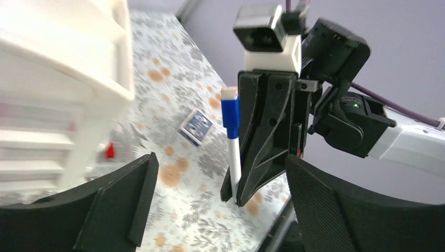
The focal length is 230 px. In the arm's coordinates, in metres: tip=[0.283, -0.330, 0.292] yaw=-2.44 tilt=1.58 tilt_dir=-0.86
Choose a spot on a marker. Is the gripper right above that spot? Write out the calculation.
Marker: at (231, 131)
Going straight down, the gripper lands at: (100, 243)
Error right in the image ~ 0.011 m
Error up in the image ~ 0.029 m
Image right, in the arm's axes = (cos(yaw), sin(yaw)) = (cos(-2.44), sin(-2.44)) = (-0.764, -0.645)
Image up, in the arm's axes = (-sin(yaw), cos(yaw)) = (0.645, -0.764)
Move = error right * image right + error up * image up = 0.011 * (-0.764, -0.645) + 0.029 * (0.645, -0.764) = (0.010, -0.029) m
New position = tip + move = (0.283, -0.330) + (0.010, -0.029) = (0.293, -0.359) m
Distance to move = sqrt(0.010**2 + (-0.029)**2) = 0.031 m
Lined up (within 0.02 m)? 0.031 >= 0.02, so no
